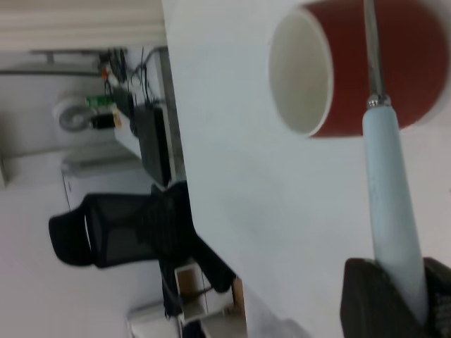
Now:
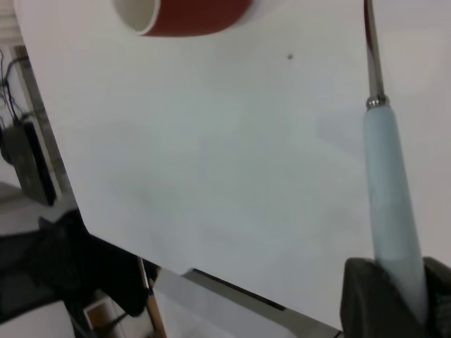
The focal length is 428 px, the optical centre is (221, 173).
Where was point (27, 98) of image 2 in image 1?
[161, 87]
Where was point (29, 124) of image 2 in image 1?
[159, 109]
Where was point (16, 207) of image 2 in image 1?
[134, 165]
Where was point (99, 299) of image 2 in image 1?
[189, 263]
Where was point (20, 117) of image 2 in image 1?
[151, 101]
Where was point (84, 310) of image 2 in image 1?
[175, 270]
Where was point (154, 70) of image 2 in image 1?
hidden
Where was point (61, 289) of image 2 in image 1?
[160, 251]
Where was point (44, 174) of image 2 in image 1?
[163, 158]
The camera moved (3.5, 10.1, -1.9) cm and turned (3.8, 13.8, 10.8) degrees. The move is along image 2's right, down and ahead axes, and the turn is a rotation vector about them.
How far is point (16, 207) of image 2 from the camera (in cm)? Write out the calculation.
Same point in image 1: (134, 165)
Lens distortion: small
With the camera's turn undone = (134, 165) rotated by (-3.8, -13.8, -10.8) degrees = (22, 222)
Shift in y = 222 - 207 = 15 px
Pixels from centre = 222 - 173 = 49 px
Depth = (focal length * move down - pixels from centre * move ahead) / shift = (428 * 10.1 - 49 * (-1.9)) / 15 = (4322.8 - (-93.1)) / 15 = 4415.9 / 15 = 294.4 cm
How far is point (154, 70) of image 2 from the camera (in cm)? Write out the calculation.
Same point in image 1: hidden, so can't triangulate
Depth: about 48.7 cm
